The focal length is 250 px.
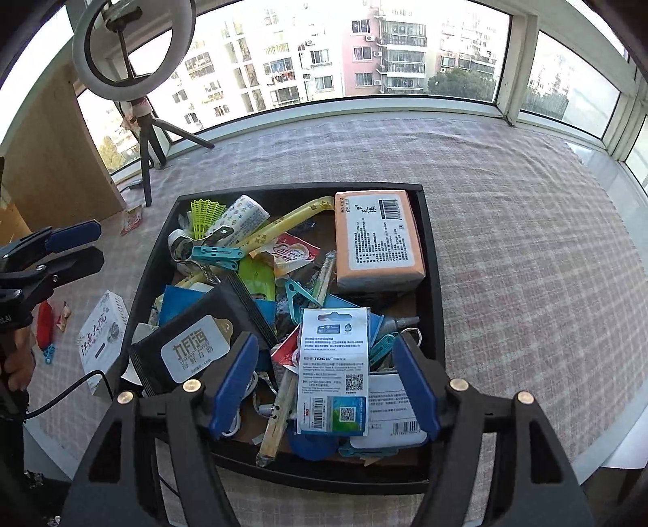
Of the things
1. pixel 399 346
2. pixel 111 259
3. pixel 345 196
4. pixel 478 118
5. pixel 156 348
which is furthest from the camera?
pixel 478 118

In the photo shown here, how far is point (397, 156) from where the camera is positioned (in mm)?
371

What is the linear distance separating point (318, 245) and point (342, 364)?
6.01 inches

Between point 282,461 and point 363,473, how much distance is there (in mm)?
73

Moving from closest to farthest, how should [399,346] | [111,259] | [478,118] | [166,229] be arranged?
[399,346] < [166,229] < [111,259] < [478,118]

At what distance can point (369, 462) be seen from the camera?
174 millimetres

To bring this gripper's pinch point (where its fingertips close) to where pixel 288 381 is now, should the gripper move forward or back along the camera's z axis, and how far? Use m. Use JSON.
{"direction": "forward", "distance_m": 0.060}

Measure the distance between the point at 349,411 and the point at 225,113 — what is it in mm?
592

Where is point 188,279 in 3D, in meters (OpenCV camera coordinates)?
(-0.158, 0.011, 0.260)

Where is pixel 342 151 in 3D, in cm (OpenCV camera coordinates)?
(3.0, -20.2, 39.0)

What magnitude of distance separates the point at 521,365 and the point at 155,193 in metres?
0.676

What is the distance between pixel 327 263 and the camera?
0.256 metres

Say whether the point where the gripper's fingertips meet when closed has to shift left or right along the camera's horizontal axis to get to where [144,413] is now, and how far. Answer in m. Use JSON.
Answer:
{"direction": "left", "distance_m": 0.063}

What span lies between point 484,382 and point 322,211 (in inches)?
10.95

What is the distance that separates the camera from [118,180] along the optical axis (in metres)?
0.477

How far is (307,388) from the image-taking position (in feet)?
0.586

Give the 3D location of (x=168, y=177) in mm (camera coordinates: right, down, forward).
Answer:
(-339, -200, 437)

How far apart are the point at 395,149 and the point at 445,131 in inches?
5.50

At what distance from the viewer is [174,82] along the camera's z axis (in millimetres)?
346

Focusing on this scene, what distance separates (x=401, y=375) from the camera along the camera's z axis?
0.100m

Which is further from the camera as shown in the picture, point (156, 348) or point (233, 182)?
point (233, 182)

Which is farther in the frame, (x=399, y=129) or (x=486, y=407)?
(x=399, y=129)

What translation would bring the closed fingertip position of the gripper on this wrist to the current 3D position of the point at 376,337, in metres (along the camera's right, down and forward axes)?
(0.047, 0.026, 0.092)

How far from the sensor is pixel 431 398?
70 mm

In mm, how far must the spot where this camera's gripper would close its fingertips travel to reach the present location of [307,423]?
90

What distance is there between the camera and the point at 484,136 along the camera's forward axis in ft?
1.286

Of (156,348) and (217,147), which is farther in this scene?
(217,147)
